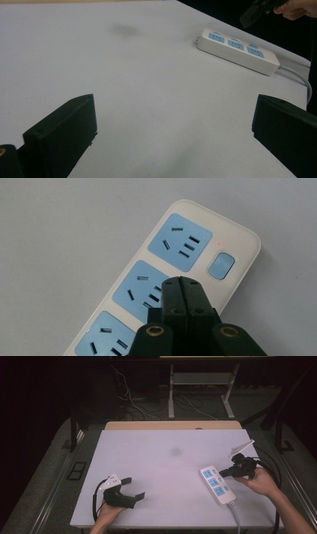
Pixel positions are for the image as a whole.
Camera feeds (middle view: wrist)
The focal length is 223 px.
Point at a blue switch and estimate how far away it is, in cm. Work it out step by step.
Position in the image: (222, 266)
Edge pixels: (214, 277), (228, 255)
Span in the image = √((228 − 214)² + (277 − 255)²) = 26 px
True span ≈ 1.8 cm
Distance from the camera = focal length × true span ÷ span in the image = 223 × 1.8 ÷ 26 = 15.4 cm
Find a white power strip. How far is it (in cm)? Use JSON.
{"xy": [154, 294], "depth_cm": 14.6}
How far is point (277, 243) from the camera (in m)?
0.171
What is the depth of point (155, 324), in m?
0.072
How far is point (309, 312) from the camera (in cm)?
15.6
